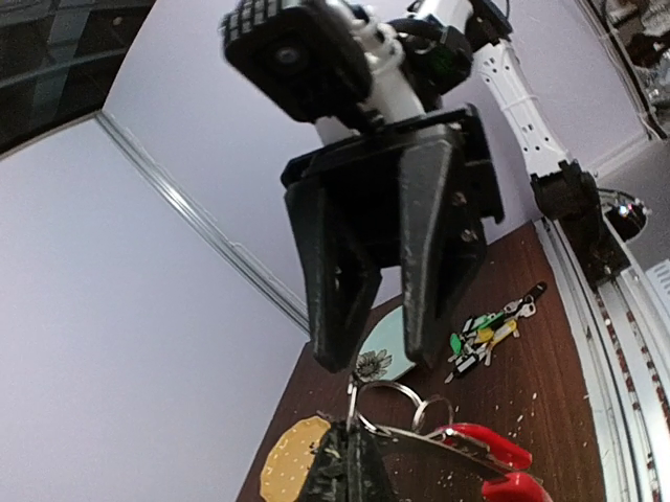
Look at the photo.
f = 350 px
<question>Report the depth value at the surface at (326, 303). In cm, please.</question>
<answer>12.5 cm.</answer>
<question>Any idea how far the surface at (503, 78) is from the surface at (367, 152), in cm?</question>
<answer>38.3 cm.</answer>
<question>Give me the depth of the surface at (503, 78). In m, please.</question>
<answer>0.396 m.</answer>
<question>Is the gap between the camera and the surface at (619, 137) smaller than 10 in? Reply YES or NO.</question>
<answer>NO.</answer>
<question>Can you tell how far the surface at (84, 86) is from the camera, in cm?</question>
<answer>227.8 cm.</answer>
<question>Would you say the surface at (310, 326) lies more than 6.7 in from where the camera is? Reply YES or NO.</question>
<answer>NO.</answer>
